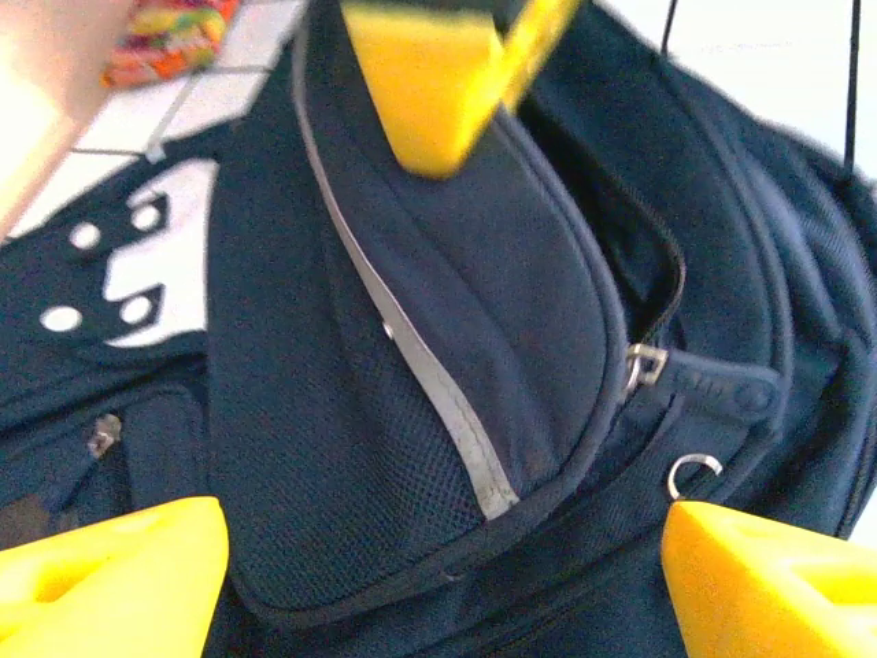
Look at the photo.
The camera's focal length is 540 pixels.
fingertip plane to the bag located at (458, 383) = 5.3 centimetres.
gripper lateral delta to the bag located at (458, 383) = 0.4 centimetres to the right.
